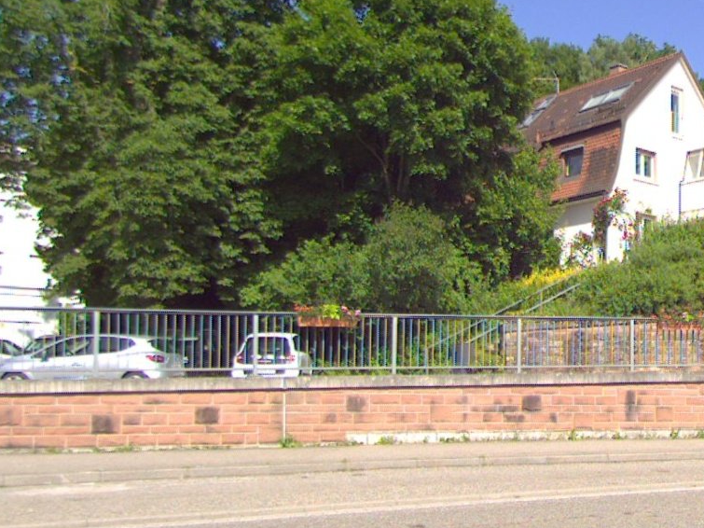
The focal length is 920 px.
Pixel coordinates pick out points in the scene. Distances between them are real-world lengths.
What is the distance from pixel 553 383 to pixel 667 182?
21.2 m

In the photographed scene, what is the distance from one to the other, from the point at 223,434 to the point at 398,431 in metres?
2.83

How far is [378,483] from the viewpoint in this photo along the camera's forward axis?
1074 centimetres

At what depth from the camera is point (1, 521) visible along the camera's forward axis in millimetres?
8882

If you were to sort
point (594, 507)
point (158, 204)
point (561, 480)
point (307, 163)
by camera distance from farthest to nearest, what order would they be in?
point (307, 163) → point (158, 204) → point (561, 480) → point (594, 507)

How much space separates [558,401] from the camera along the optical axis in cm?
1635

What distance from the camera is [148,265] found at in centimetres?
2821

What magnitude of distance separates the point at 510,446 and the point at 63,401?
6543mm

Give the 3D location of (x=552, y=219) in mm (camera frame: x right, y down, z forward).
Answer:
(7787, -1758, 35632)

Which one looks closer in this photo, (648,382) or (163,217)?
(648,382)

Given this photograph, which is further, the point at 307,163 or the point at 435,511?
the point at 307,163

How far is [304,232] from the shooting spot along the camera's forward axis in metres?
30.3

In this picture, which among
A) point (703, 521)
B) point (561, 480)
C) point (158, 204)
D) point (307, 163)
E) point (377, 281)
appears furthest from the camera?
point (307, 163)

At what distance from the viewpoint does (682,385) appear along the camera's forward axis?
55.1 ft

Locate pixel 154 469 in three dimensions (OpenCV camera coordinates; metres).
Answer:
(-2.39, 2.47, 12.10)

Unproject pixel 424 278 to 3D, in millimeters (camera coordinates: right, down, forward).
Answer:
(2030, 362, 25820)

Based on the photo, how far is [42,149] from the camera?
31.4 metres

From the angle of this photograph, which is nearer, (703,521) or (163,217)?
(703,521)

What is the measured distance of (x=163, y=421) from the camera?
14.9 meters

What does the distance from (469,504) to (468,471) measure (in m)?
2.55

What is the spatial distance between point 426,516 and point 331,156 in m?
20.9

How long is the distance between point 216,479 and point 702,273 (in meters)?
17.4

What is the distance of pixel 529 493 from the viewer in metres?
9.95
